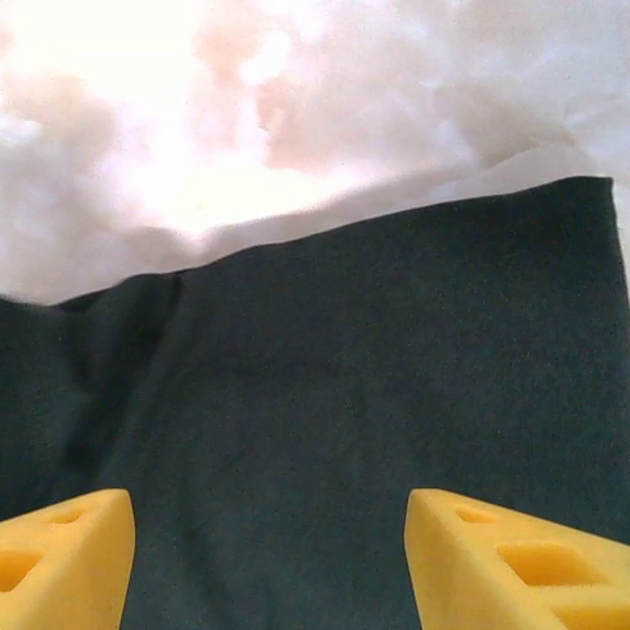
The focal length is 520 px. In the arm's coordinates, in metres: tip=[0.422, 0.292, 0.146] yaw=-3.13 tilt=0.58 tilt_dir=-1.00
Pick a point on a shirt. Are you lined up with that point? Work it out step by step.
Shirt: pixel (370, 356)
Going straight down, the gripper lands at: (357, 424)
Error right in the image ≈ 0.005 m
Error up in the image ≈ 0.025 m
Image right, in the arm's axes = (cos(yaw), sin(yaw)) = (cos(-3.13), sin(-3.13)) = (-1.000, -0.012)
Image up, in the arm's axes = (-sin(yaw), cos(yaw)) = (0.012, -1.000)
Move = error right · image right + error up · image up = 0.005 · (-1.000, -0.012) + 0.025 · (0.012, -1.000) = (-0.005, -0.025) m
Goal = tip + move = (0.422, 0.292) + (-0.005, -0.025) = (0.417, 0.267) m
Distance to move = √((-0.005)² + (-0.025)²) = 0.025 m
Lined up (within 0.02 m)? 0.025 ≥ 0.02, so no
